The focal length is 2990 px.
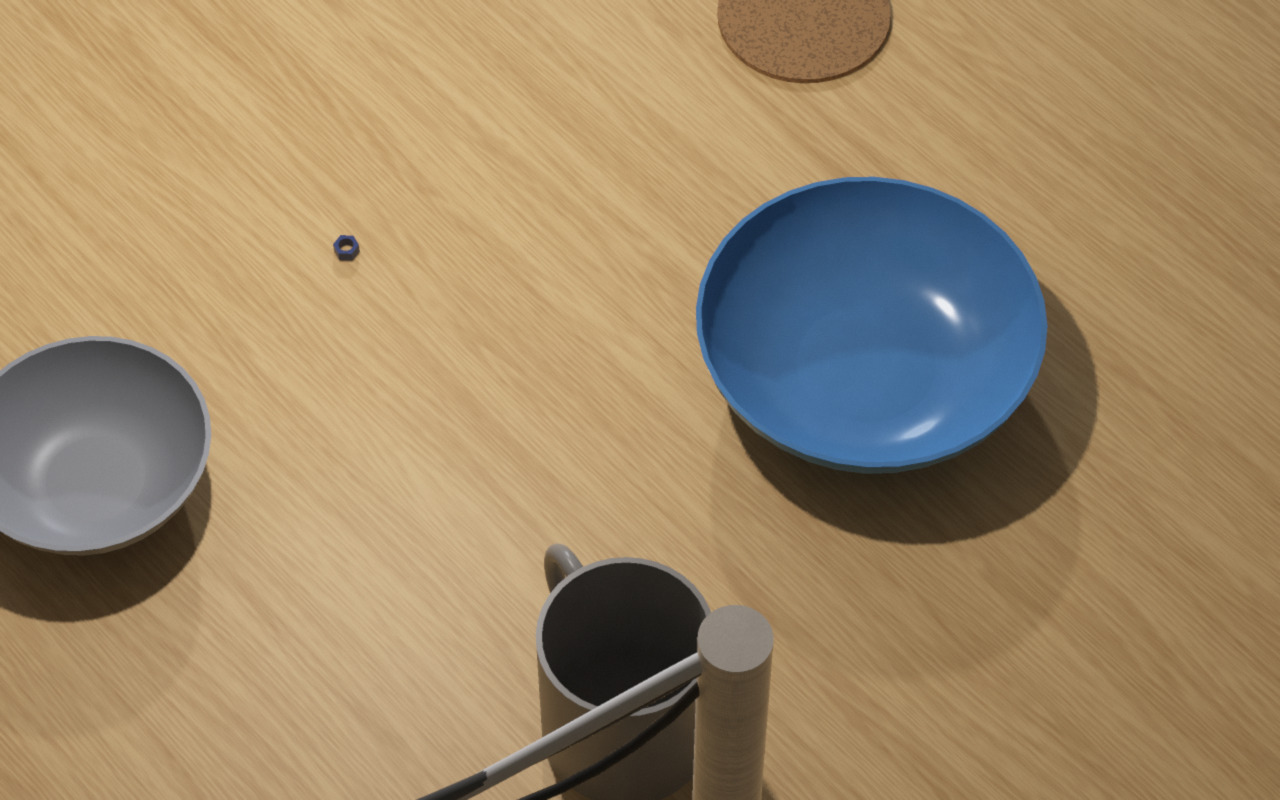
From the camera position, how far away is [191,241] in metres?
1.701

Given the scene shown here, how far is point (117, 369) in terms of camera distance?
1.624m

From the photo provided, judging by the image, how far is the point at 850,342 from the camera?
5.442 feet

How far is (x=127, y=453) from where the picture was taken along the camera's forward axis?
1.620m

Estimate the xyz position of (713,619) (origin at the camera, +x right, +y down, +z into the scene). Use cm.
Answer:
(2.8, 8.3, 113.1)

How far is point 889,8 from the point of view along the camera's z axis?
5.867ft

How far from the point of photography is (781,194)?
165.8cm

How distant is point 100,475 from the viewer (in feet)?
5.290

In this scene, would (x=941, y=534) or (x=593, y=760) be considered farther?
(x=941, y=534)

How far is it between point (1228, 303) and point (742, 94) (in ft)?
1.012

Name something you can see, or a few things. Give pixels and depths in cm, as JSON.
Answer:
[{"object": "bowl", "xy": [97, 444], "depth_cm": 162.3}, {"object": "nut", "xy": [343, 242], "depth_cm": 169.6}]

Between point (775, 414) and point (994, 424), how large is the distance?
0.404 feet

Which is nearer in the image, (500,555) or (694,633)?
(694,633)

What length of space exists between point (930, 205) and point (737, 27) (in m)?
0.192

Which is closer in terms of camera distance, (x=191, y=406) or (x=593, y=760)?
(x=593, y=760)

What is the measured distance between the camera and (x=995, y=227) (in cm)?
164.5

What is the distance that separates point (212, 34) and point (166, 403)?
0.275m

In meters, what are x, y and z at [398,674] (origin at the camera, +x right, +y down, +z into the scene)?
(-0.125, 0.143, 1.552)
